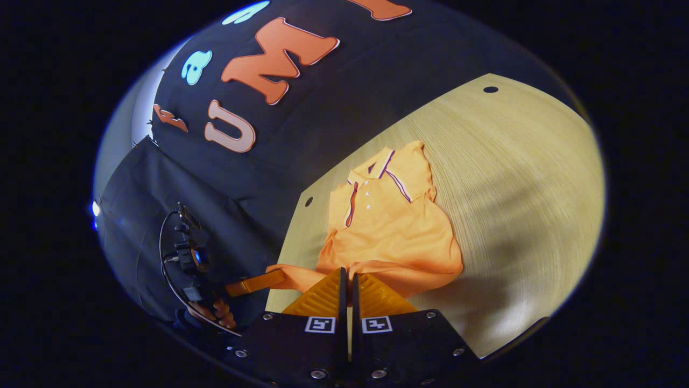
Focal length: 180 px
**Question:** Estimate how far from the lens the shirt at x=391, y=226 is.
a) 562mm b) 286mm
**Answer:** b) 286mm

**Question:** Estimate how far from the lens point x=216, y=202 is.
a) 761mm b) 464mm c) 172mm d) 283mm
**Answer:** a) 761mm

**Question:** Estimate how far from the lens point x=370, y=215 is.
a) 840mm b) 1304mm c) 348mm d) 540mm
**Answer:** c) 348mm

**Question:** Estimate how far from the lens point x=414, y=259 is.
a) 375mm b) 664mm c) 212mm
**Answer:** c) 212mm

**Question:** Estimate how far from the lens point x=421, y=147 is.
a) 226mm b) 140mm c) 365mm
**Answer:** c) 365mm

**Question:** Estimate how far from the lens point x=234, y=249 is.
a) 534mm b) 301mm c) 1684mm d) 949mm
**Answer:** d) 949mm

